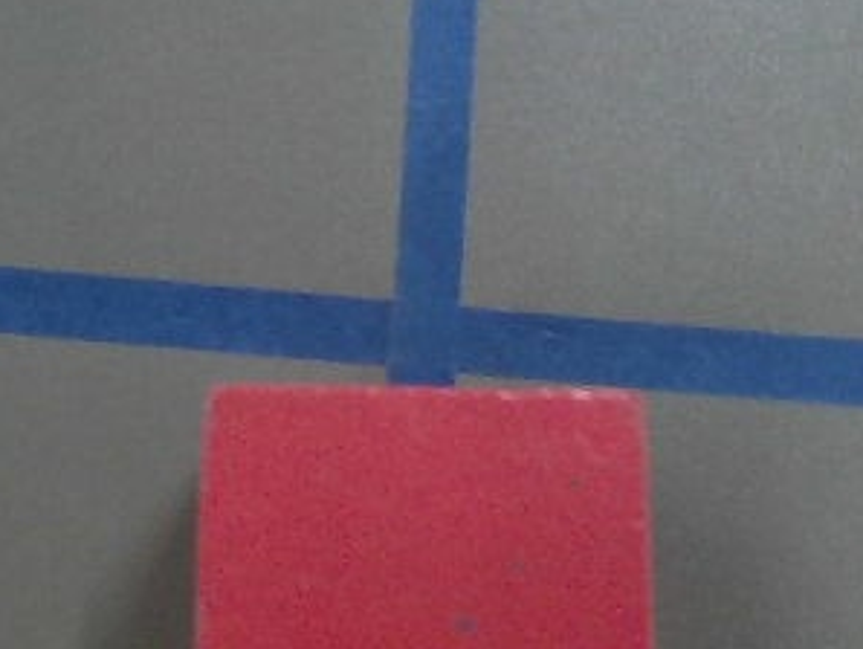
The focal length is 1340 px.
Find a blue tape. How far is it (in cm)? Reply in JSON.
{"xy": [444, 13], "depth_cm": 20.8}
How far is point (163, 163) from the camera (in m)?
0.205
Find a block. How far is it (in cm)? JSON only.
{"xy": [424, 569], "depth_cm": 15.1}
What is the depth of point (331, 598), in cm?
15.0
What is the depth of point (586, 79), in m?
0.206
